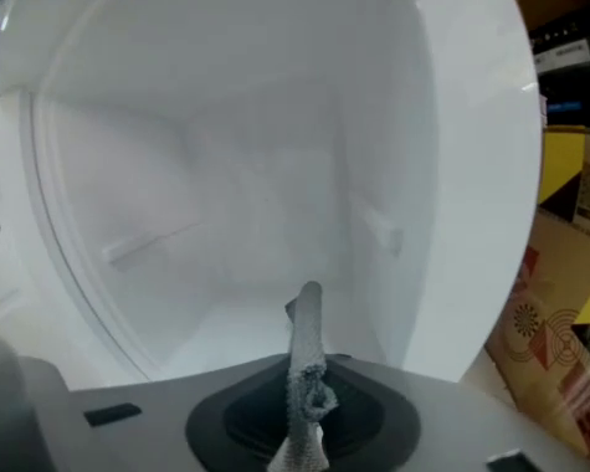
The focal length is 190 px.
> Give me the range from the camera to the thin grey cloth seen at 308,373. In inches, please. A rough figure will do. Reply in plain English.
In this image, the depth of the thin grey cloth seen at 308,373 is roughly 3 in.
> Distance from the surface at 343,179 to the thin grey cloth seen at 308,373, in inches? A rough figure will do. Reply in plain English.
Measured point to point, the thin grey cloth seen at 308,373 and the surface at 343,179 are 7 in apart.
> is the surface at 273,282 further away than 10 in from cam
No
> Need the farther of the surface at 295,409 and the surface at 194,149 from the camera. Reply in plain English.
In this photo, of the surface at 295,409 and the surface at 194,149, the more distant one is the surface at 194,149.
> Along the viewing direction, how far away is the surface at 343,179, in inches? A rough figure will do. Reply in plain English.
The surface at 343,179 lies at roughly 7 in from the camera.
